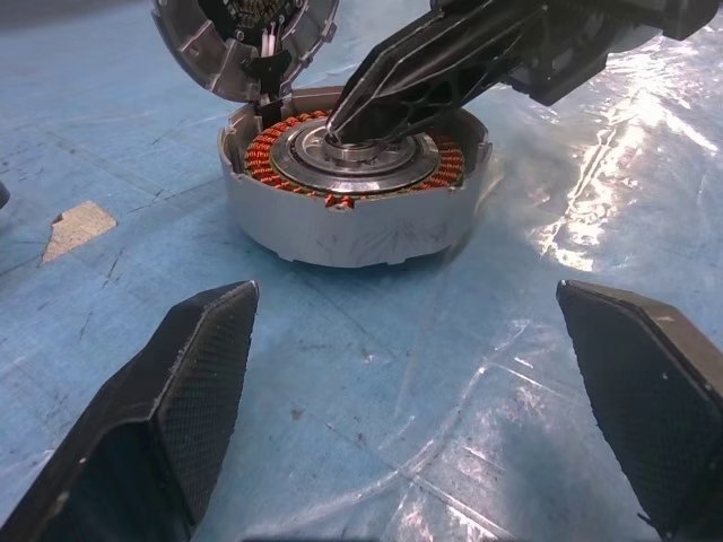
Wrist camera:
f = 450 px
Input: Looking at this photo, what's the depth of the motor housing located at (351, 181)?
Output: 140 mm or so.
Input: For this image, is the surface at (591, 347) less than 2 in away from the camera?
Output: No.
